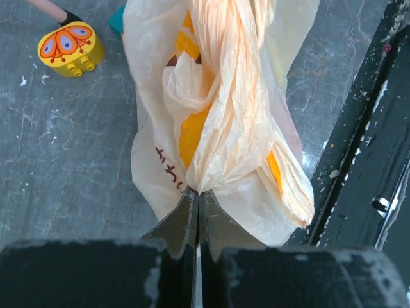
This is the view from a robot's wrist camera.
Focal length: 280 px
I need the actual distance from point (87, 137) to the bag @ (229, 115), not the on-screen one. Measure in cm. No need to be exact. 23 centimetres.
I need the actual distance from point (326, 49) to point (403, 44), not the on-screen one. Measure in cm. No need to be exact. 10 centimetres.
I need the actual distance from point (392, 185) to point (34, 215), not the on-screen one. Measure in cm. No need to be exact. 41 centimetres.
